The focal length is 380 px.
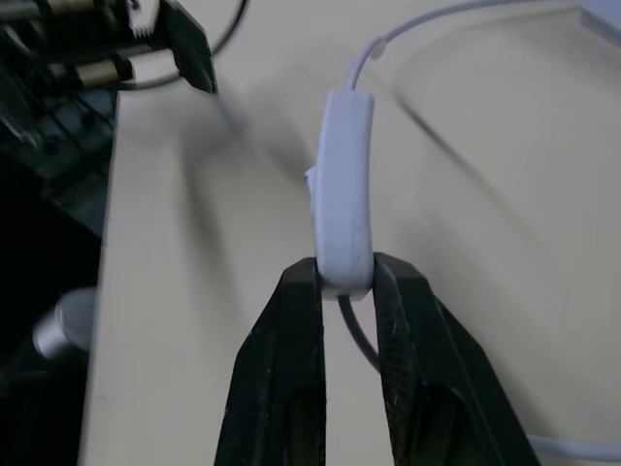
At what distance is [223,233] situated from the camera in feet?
0.777

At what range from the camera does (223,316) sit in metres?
0.204

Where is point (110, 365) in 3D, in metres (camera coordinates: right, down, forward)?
(-0.112, 0.076, 0.218)

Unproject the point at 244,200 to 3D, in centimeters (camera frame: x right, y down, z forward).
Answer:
(-3.9, -2.1, 24.6)

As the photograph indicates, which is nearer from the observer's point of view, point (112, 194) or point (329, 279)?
point (329, 279)

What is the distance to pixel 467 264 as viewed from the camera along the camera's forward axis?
0.170 m

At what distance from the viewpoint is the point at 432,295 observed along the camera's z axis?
0.073 m

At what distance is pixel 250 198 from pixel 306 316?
0.181 metres

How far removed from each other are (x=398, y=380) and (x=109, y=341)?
0.702ft

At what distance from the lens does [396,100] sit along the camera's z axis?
241 mm

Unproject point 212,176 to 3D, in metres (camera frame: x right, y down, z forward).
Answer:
(-0.066, -0.040, 0.270)

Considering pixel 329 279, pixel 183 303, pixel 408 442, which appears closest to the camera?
pixel 408 442

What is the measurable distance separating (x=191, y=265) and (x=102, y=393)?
0.277 feet

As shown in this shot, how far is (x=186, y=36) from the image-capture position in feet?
0.667

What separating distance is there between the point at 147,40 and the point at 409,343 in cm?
22.4

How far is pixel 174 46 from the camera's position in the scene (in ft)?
0.697

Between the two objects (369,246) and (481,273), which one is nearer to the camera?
(369,246)

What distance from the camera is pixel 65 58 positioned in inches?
7.75

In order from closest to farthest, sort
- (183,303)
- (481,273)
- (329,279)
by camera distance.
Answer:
(329,279) → (481,273) → (183,303)

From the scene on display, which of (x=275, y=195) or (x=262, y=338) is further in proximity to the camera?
(x=275, y=195)

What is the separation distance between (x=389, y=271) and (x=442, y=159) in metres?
0.144

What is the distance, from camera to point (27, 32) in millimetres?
186

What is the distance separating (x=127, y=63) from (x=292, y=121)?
0.108m
